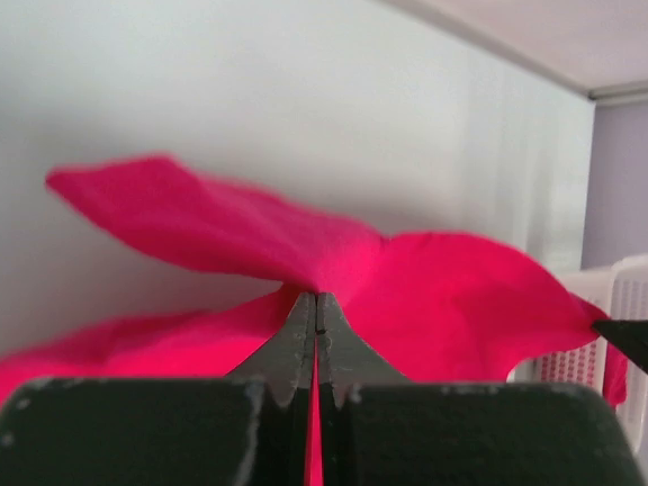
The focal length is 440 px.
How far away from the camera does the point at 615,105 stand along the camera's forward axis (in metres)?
0.78

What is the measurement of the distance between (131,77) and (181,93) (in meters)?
0.03

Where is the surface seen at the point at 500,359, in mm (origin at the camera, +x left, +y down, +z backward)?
(-175, 116, -435)

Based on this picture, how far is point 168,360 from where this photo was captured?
0.24m

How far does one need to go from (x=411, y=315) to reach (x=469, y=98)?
29.5 cm

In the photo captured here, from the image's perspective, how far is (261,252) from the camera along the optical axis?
0.18m

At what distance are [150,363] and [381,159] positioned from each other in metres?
0.28

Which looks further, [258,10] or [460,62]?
[460,62]

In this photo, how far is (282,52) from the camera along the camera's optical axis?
1.117ft

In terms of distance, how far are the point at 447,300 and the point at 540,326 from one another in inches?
6.08

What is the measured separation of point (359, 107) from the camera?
0.40 meters

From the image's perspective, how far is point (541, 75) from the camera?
0.62 metres

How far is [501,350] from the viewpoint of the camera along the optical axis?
43.3 cm

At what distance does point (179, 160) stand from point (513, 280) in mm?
310

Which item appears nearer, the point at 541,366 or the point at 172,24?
the point at 172,24

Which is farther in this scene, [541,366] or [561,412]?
[541,366]

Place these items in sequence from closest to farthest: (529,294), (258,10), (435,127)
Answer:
(258,10) < (529,294) < (435,127)

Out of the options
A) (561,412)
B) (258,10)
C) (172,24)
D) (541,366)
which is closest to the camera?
(561,412)

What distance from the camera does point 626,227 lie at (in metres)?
0.78

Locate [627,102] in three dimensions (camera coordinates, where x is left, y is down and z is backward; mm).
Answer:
(-529, -244, -768)

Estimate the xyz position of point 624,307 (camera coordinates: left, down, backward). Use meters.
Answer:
(-0.532, 0.114, -0.771)

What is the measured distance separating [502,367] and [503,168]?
26.8cm

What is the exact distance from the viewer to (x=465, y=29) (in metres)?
0.49
